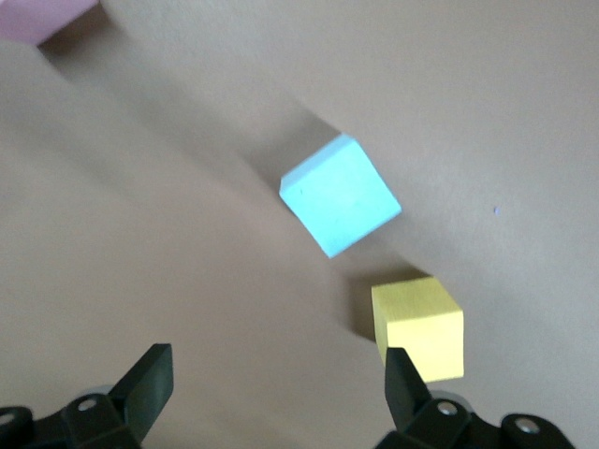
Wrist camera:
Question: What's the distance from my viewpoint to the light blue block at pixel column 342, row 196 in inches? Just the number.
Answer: 9.6

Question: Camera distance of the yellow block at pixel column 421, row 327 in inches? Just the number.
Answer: 10.9

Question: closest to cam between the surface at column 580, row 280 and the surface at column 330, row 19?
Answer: surface at column 330, row 19

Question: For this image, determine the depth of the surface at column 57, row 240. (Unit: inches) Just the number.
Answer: 12.2

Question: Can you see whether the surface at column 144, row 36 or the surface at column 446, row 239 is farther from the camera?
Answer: surface at column 446, row 239

